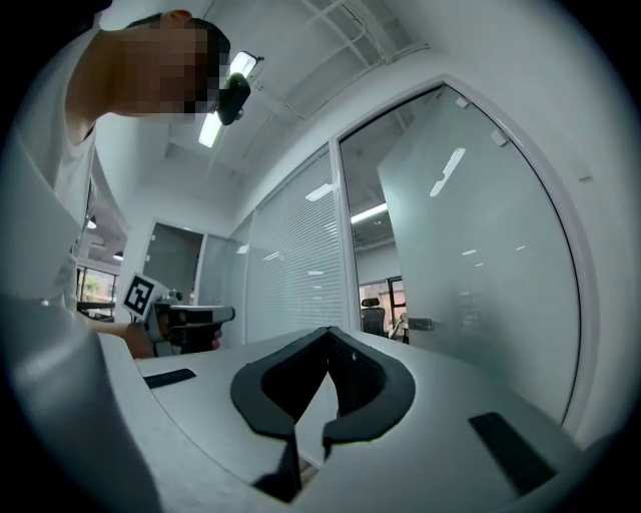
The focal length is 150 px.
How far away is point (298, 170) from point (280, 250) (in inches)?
28.85

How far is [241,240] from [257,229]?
50.7cm

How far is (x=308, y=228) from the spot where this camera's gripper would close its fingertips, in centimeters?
89.1

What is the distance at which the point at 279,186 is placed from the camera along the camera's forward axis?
142.2 centimetres

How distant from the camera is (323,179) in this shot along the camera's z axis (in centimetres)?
98.4

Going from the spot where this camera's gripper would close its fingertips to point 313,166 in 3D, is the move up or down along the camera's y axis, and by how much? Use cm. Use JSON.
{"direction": "up", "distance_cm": 74.1}

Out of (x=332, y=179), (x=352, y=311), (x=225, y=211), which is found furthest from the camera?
(x=225, y=211)

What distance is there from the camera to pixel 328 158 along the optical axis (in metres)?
1.01

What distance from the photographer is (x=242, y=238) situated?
6.142 feet

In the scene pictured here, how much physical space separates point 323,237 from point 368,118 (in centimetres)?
95.0

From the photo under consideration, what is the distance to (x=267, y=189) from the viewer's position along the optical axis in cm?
164.6

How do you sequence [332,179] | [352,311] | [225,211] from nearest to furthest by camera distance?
[352,311], [332,179], [225,211]

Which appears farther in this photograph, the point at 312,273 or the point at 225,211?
the point at 225,211

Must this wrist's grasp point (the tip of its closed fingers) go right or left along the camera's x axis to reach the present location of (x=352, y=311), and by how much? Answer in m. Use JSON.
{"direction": "right", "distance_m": 0.140}

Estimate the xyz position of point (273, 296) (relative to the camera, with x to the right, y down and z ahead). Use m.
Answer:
(-0.365, 0.324, 1.092)

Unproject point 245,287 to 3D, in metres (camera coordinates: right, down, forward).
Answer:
(-0.802, 0.355, 1.472)

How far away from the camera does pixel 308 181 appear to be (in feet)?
3.60

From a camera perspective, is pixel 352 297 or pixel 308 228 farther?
pixel 308 228

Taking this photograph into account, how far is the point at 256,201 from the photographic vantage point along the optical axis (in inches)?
70.77

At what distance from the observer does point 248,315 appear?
1334 millimetres

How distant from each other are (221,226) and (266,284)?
1983 mm

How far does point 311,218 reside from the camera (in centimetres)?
97.2

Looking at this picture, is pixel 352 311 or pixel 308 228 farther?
pixel 308 228

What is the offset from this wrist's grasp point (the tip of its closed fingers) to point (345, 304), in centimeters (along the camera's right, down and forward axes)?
(11.1, 17.9, 55.9)

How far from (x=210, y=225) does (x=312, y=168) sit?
2.26m

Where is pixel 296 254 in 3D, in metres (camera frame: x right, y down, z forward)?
(-0.169, 0.011, 0.999)

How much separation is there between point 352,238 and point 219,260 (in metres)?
2.49
